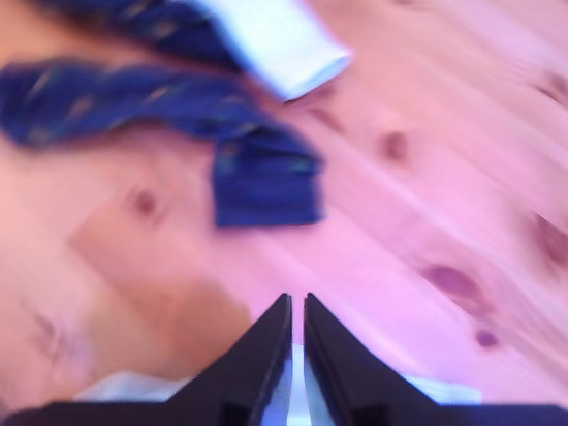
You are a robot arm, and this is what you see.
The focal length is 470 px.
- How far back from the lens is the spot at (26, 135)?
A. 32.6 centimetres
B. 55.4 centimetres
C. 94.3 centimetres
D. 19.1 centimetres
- A
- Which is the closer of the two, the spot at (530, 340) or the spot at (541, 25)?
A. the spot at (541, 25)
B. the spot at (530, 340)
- B
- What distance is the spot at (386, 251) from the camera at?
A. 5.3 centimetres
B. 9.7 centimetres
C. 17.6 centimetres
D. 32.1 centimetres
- D
